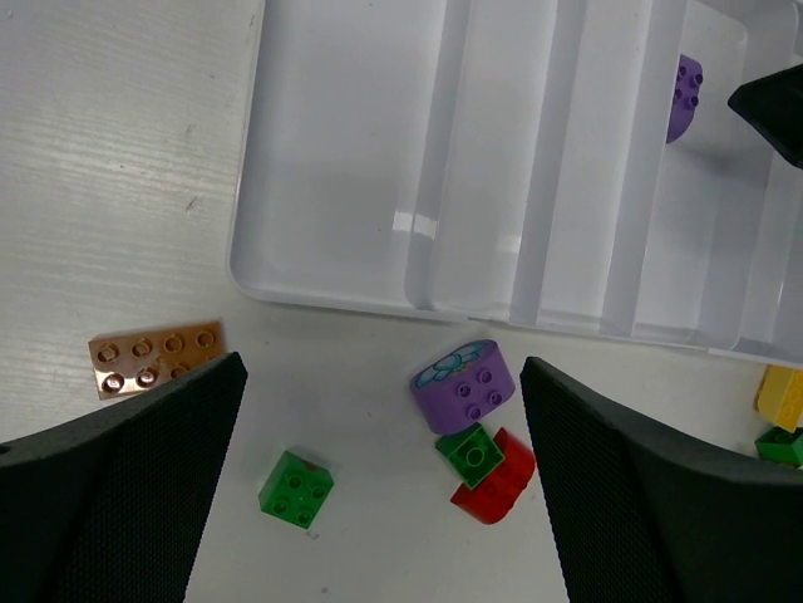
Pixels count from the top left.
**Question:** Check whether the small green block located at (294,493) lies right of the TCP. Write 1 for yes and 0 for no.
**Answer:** 0

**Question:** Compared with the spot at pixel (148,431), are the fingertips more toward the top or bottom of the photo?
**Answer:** top

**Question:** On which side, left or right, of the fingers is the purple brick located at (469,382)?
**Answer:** right

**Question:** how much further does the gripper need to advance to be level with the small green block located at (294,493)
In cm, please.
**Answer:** 1.4

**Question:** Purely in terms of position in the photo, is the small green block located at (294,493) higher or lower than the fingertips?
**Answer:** lower

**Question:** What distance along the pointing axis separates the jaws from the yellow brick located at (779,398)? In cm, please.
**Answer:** 12.9

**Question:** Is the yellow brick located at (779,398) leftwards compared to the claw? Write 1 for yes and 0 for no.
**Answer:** 0

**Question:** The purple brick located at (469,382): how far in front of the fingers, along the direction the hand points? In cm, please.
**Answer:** 7.0

